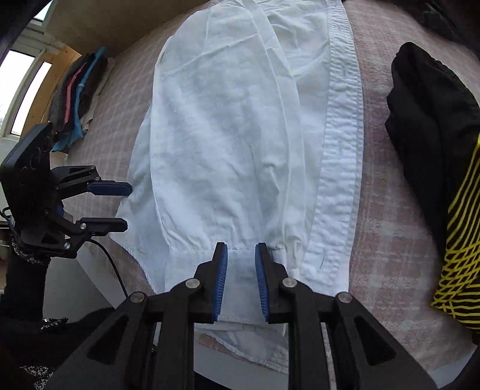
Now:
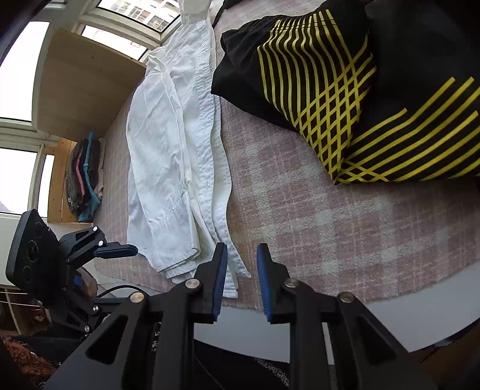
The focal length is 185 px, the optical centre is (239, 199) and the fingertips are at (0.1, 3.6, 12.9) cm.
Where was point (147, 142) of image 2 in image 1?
[191, 94]
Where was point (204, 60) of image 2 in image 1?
[342, 37]
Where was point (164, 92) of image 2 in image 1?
[255, 36]
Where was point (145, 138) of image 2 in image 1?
[189, 86]
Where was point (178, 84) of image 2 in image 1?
[280, 37]
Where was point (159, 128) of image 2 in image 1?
[227, 85]
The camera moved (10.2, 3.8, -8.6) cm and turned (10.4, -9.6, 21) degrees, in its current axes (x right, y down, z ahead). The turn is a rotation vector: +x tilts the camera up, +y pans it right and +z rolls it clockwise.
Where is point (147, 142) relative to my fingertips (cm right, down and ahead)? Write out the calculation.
In image 1: (191, 94)
Lens distortion: too large to triangulate
Depth: about 26.1 cm
Right of the camera: about -14.8 cm
Down from the camera: about -9.1 cm
Offset = (right, down, depth) - fingertips = (-14.8, -9.1, 26.1) - (0.1, 3.6, 12.9) = (-14.9, -12.7, 13.2) cm
Is that point where the fingertips would close? no
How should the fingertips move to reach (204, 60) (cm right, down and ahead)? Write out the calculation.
In image 1: (342, 37)
Lens distortion: too large to triangulate
Depth: about 20.2 cm
Right of the camera: about -4.9 cm
Down from the camera: about -19.5 cm
Offset = (right, down, depth) - fingertips = (-4.9, -19.5, 20.2) - (0.1, 3.6, 12.9) = (-5.0, -23.1, 7.3) cm
Is that point where the fingertips would close? no
